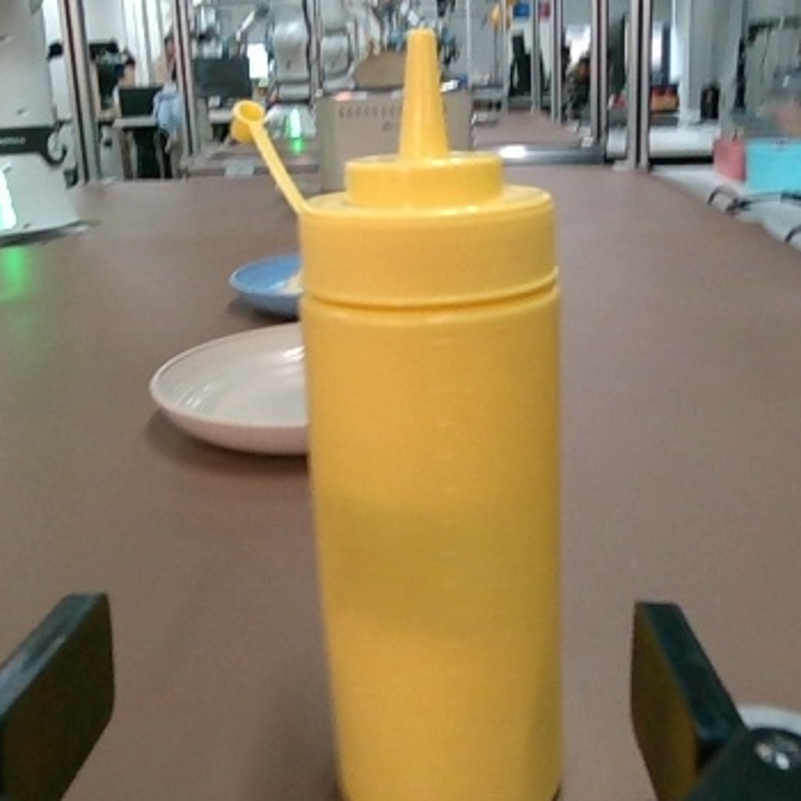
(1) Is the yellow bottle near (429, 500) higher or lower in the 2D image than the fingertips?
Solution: higher
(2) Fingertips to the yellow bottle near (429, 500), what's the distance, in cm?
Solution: 3.8
